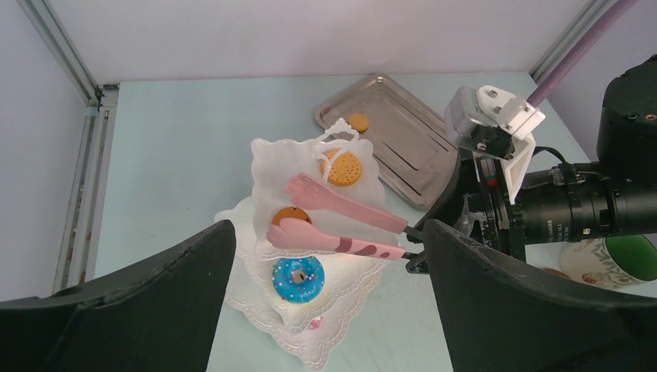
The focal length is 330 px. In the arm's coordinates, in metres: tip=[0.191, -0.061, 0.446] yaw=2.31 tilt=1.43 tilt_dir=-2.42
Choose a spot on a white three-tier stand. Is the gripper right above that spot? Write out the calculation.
White three-tier stand: pixel (310, 341)
Where the gripper would land: (294, 328)
Offset right in the picture ≈ 0.031 m
Offset up in the picture ≈ 0.001 m
Picture right, in the arm's axes = (cos(yaw), sin(yaw)) = (cos(2.31), sin(2.31)) = (-0.674, 0.739)
Picture up, in the arm's axes = (-sin(yaw), cos(yaw)) = (-0.739, -0.674)
Move = offset right · picture right + offset up · picture up = 0.031 · (-0.674, 0.739) + 0.001 · (-0.739, -0.674) = (-0.022, 0.022) m
Target = tip + move = (0.191, -0.061) + (-0.022, 0.022) = (0.169, -0.039) m
Length of the move = √((-0.022)² + 0.022²) = 0.031 m
Lined up (within 0.02 m)? 0.031 ≥ 0.02, so no
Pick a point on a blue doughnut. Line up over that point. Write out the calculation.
Blue doughnut: pixel (298, 279)
Where the gripper would land: (294, 328)
Offset right in the picture ≈ 0.002 m
Offset up in the picture ≈ 0.059 m
Picture right, in the arm's axes = (cos(yaw), sin(yaw)) = (cos(2.31), sin(2.31)) = (-0.674, 0.739)
Picture up, in the arm's axes = (-sin(yaw), cos(yaw)) = (-0.739, -0.674)
Move = offset right · picture right + offset up · picture up = 0.002 · (-0.674, 0.739) + 0.059 · (-0.739, -0.674) = (-0.045, -0.038) m
Target = tip + move = (0.191, -0.061) + (-0.045, -0.038) = (0.146, -0.099) m
Length of the move = √((-0.045)² + (-0.038)²) = 0.059 m
Lined up already (within 0.02 m)? 0.059 ≥ 0.02, so no
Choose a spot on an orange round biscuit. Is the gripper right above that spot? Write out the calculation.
Orange round biscuit: pixel (342, 167)
Where the gripper would land: (294, 328)
Offset right in the picture ≈ 0.040 m
Offset up in the picture ≈ 0.158 m
Picture right, in the arm's axes = (cos(yaw), sin(yaw)) = (cos(2.31), sin(2.31)) = (-0.674, 0.739)
Picture up, in the arm's axes = (-sin(yaw), cos(yaw)) = (-0.739, -0.674)
Move = offset right · picture right + offset up · picture up = 0.040 · (-0.674, 0.739) + 0.158 · (-0.739, -0.674) = (-0.144, -0.077) m
Target = tip + move = (0.191, -0.061) + (-0.144, -0.077) = (0.047, -0.138) m
Length of the move = √((-0.144)² + (-0.077)²) = 0.163 m
Lined up (within 0.02 m)? 0.163 ≥ 0.02, so no
